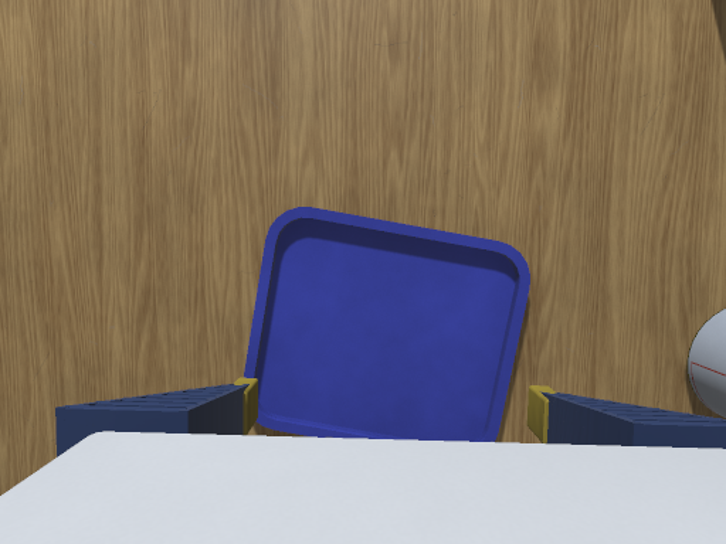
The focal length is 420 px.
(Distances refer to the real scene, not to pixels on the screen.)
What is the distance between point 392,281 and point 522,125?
122 mm

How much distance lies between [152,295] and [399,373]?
0.162 m

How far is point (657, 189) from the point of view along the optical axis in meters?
0.253

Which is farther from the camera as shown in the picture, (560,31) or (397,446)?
(560,31)

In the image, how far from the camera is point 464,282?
256 millimetres

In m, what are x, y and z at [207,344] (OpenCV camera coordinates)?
(-0.098, 0.046, 0.265)

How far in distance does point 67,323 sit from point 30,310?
0.080 ft

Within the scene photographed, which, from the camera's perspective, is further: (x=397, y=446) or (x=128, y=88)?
(x=128, y=88)

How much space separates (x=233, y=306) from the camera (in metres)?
0.263

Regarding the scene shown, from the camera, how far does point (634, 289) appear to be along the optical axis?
0.259 metres

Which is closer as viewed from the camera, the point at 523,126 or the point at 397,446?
the point at 397,446

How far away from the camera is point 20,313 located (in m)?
0.264

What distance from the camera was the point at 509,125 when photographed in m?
0.251

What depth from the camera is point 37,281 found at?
26.3 cm

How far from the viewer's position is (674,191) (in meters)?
0.253

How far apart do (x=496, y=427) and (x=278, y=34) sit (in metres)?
0.271

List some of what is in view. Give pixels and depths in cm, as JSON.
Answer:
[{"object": "tray", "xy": [383, 329], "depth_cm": 25.9}]

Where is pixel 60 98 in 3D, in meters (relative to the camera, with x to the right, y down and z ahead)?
(-0.183, -0.105, 0.253)
